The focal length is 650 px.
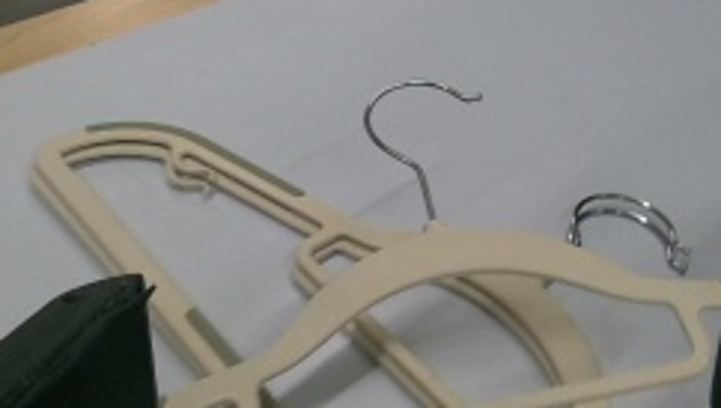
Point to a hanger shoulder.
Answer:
(436,266)

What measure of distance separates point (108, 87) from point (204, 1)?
0.477 ft

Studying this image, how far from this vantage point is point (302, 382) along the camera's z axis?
0.781 ft

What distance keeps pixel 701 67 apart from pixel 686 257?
17.6cm

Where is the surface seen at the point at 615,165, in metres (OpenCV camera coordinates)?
(0.133, -0.020, 0.339)

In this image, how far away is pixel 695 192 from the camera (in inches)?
12.79

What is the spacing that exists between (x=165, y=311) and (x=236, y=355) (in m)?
0.04

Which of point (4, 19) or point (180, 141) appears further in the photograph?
point (4, 19)

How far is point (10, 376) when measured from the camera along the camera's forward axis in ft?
0.22

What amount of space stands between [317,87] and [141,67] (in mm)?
105

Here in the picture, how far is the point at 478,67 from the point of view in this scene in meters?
0.40

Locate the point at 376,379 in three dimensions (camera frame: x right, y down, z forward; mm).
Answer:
(6, 67, 240)

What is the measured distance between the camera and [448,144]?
34.7 cm

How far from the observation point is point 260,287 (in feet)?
0.89

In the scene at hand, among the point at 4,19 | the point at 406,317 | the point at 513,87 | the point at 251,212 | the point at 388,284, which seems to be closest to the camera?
the point at 388,284

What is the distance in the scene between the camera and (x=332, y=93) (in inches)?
14.83

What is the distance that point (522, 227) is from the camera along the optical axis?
0.30 m

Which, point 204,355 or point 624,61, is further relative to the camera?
point 624,61
